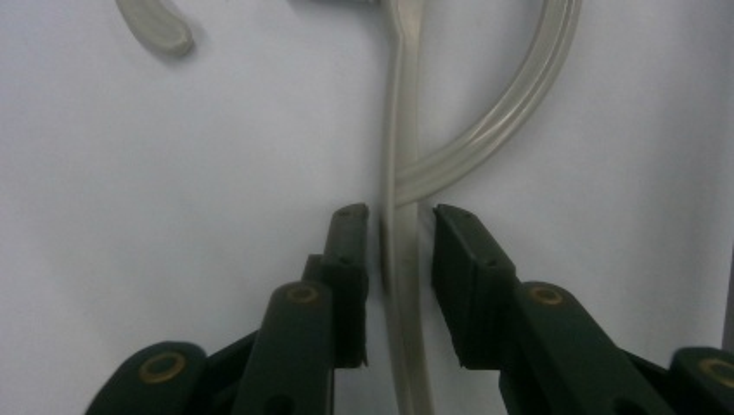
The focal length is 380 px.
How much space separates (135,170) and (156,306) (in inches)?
1.63

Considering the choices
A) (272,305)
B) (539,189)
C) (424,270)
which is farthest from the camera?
(539,189)

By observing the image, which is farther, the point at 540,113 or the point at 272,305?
the point at 540,113

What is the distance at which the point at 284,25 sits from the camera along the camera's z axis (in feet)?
0.377

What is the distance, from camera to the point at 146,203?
11.3cm

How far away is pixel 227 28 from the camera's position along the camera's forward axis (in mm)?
115

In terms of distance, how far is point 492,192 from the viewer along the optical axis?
0.364ft

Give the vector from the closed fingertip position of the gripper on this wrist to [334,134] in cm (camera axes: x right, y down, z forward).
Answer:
(-1.8, -2.9, 0.1)

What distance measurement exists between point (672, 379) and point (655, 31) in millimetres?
107

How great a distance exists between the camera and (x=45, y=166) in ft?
0.373

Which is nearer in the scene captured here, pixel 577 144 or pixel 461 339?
pixel 461 339

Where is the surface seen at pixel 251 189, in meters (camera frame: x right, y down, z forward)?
(-0.034, -0.005, 0.112)

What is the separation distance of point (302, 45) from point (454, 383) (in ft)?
0.358

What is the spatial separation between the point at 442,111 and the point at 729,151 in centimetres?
8.5

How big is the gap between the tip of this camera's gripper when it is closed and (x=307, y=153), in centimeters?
3.5

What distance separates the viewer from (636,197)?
0.361ft

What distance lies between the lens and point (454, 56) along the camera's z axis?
11.3cm

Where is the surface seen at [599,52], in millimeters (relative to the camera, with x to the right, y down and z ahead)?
(70, -47, 113)

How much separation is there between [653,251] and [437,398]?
2.99 inches

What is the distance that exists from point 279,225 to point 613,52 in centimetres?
11.3

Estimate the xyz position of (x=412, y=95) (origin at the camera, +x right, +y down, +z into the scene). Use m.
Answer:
(0.012, -0.029, 0.098)

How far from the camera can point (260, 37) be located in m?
0.115

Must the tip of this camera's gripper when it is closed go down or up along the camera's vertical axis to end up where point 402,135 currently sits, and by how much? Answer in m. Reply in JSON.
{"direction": "up", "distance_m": 0.024}

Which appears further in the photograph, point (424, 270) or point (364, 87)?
point (364, 87)

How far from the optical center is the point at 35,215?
113mm

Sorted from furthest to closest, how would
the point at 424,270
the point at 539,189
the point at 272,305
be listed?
the point at 539,189
the point at 424,270
the point at 272,305

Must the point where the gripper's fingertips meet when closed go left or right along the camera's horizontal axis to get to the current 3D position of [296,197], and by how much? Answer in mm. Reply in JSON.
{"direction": "left", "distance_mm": 29}
